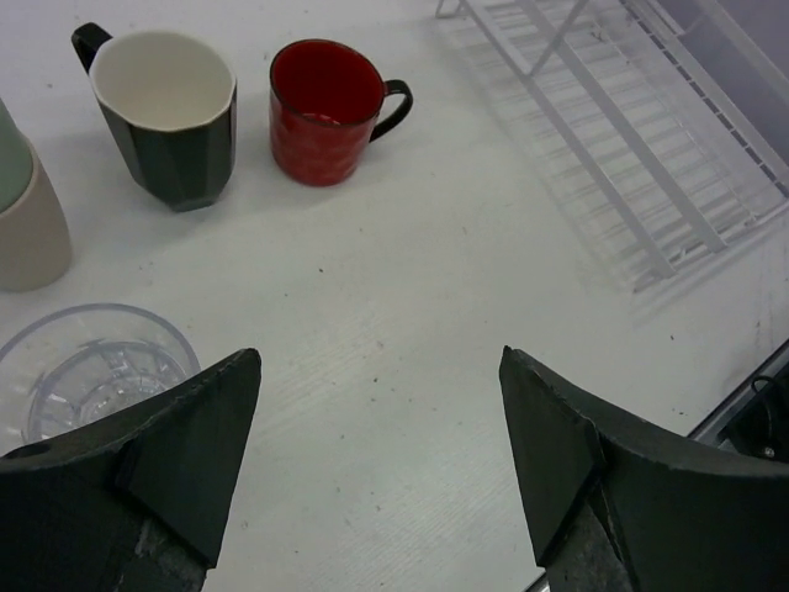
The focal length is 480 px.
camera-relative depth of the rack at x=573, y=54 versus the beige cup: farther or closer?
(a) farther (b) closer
a
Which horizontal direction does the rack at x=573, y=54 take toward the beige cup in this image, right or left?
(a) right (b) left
b
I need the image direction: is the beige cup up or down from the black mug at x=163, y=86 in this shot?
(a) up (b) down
b
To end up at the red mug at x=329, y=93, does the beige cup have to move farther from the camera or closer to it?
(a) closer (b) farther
b
